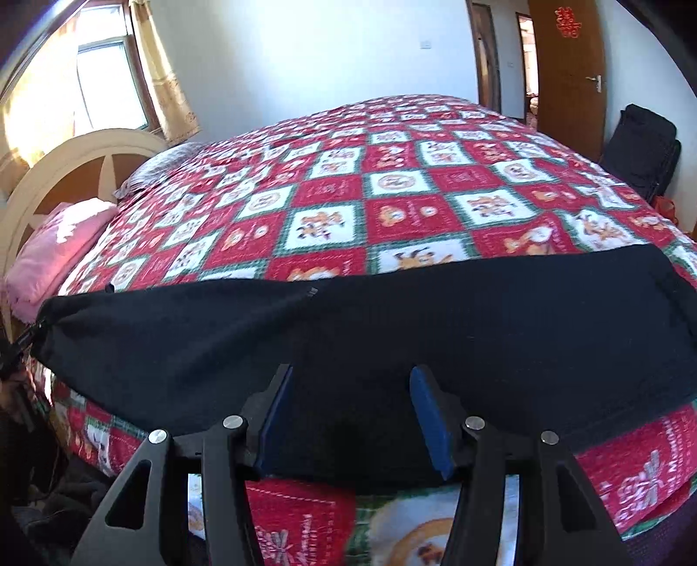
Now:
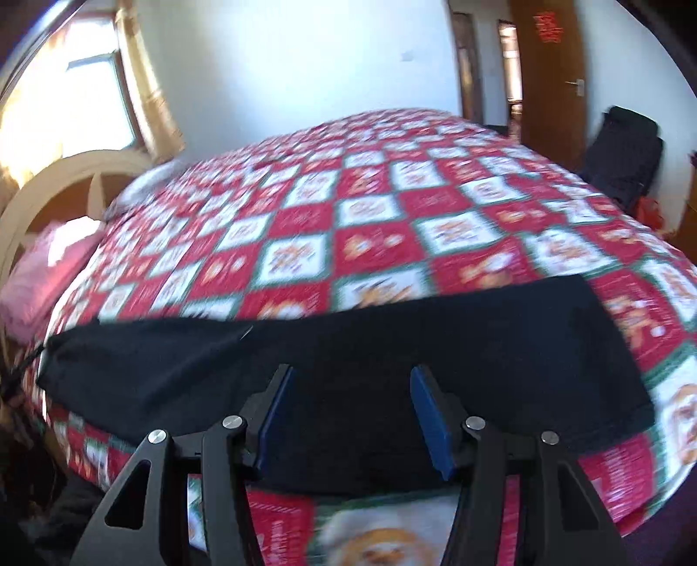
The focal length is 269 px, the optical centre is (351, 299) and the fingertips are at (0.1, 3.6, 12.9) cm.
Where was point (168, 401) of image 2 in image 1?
[178, 380]
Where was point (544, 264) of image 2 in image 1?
[584, 241]
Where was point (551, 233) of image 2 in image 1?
[585, 214]
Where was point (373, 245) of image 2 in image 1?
[407, 215]
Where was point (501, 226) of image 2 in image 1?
[536, 204]
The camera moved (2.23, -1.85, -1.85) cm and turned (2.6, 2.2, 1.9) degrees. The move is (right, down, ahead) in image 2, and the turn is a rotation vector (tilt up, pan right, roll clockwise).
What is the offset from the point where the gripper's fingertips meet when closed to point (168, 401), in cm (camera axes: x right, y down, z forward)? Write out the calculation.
Same point in image 1: (178, 380)
Lens distortion: too large to triangulate
Depth ≈ 16.6 cm
Right of the camera ≈ -14.6 cm
Down from the camera ≈ 8.1 cm
Offset = (right, down, depth) - fingertips = (-14.6, 8.1, 16.6) - (0.1, 3.6, 12.9) = (-14.7, 4.5, 3.7) cm
Between the fingers? no
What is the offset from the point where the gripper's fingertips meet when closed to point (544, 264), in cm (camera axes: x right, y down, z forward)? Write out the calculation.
Same point in image 1: (584, 241)
Lens distortion: too large to triangulate
Depth ≈ 19.1 cm
Right of the camera ≈ 17.0 cm
Down from the camera ≈ -3.1 cm
Offset = (right, down, depth) - fingertips = (17.0, -3.1, 19.1) - (0.1, 3.6, 12.9) = (16.9, -6.7, 6.2) cm
Between the fingers? no
